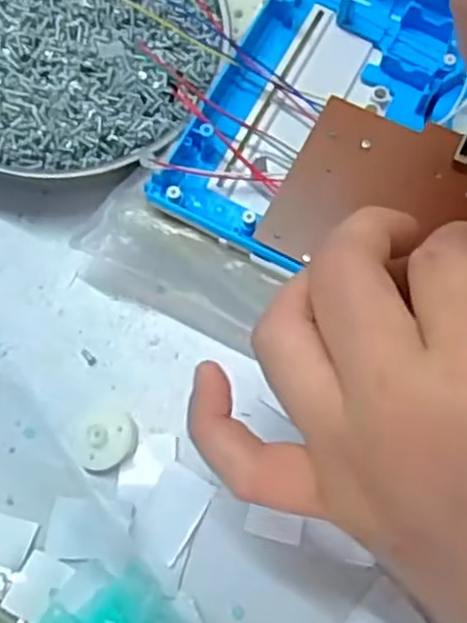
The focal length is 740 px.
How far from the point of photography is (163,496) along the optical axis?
10.92 inches

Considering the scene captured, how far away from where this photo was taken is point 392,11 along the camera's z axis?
0.961 ft

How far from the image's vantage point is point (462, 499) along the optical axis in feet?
0.595

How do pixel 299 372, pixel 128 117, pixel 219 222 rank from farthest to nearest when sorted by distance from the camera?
pixel 128 117, pixel 219 222, pixel 299 372

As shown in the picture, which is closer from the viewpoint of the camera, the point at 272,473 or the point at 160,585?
the point at 272,473

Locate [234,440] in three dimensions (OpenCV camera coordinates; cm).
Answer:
(0.1, 3.6, 21.4)

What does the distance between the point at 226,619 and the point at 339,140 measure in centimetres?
17.4

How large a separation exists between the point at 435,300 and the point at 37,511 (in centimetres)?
16.7

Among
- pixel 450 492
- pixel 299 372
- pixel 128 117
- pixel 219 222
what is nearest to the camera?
pixel 450 492

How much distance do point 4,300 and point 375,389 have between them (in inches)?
6.71

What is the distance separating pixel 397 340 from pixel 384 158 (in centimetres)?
10.9

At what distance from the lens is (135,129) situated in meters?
0.290

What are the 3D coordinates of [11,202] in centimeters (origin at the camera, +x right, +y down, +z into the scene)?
(-9.1, -4.5, 30.9)

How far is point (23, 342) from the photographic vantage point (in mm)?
294

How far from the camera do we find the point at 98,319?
0.296 m

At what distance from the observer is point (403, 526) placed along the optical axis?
19.3 cm

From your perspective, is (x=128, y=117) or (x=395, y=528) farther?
(x=128, y=117)

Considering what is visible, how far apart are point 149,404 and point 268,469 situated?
87mm

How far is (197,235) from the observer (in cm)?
26.7

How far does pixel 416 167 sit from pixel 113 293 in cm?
12.7

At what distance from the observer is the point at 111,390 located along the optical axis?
289mm

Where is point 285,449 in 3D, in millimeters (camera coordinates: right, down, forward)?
(15, 38, 215)

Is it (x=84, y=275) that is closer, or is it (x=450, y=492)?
(x=450, y=492)
